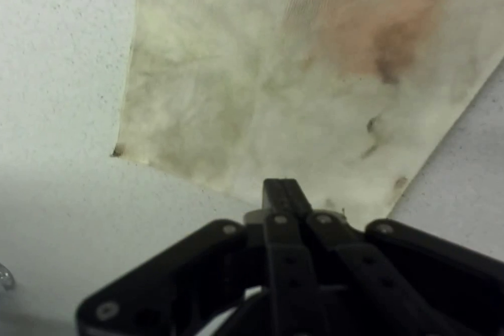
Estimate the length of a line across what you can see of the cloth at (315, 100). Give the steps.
Real span: about 30.4 cm
Edge pixels: (124, 100), (470, 100)
Span in the image = 470 - 124 = 346 px
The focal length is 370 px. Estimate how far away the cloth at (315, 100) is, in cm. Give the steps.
Depth = focal length * real span / span in the image = 370 * 30.4 / 346 = 32.5 cm
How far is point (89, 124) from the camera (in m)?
0.404
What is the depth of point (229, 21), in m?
0.308
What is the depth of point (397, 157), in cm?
33.4
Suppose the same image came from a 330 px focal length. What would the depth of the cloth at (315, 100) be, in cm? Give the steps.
Depth = focal length * real span / span in the image = 330 * 30.4 / 346 = 29.0 cm
